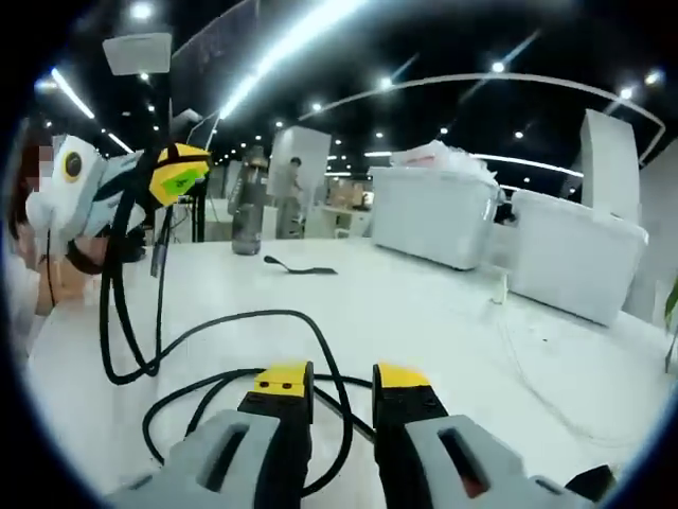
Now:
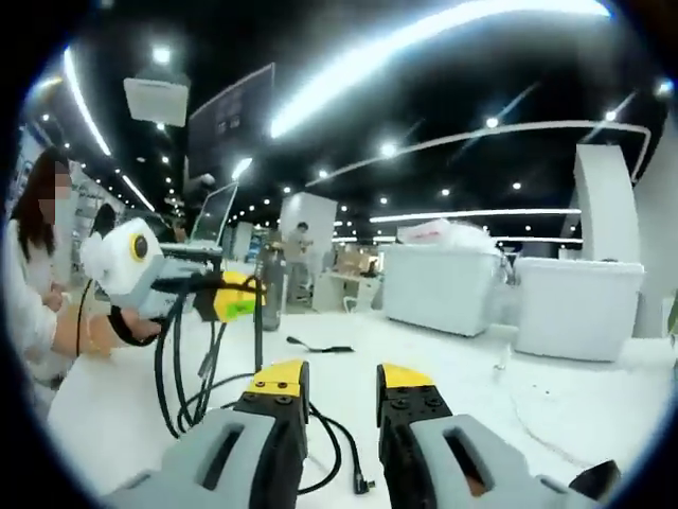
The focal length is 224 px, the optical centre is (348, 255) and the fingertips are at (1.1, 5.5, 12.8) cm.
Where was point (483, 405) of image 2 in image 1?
[475, 344]
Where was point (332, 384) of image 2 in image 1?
[308, 304]
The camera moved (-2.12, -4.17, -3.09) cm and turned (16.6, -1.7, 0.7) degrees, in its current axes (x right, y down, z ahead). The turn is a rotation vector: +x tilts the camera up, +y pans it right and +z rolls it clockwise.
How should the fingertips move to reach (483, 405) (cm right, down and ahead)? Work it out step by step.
In image 1: (475, 344)
Lens distortion: too large to triangulate
Depth ≈ 21.8 cm
Right of the camera ≈ 18.9 cm
Down from the camera ≈ 21.1 cm
Offset = (right, down, depth) − fingertips = (18.9, 21.1, 21.8) − (1.1, 5.5, 12.8) = (17.8, 15.6, 9.0) cm
Would the fingertips close on that exact spot? no
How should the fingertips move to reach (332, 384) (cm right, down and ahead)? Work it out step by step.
In image 1: (308, 304)
Lens distortion: too large to triangulate
Depth ≈ 28.8 cm
Right of the camera ≈ -2.4 cm
Down from the camera ≈ 18.9 cm
Offset = (right, down, depth) − fingertips = (-2.4, 18.9, 28.8) − (1.1, 5.5, 12.8) = (-3.5, 13.4, 16.0) cm
Would the fingertips close on that exact spot? no
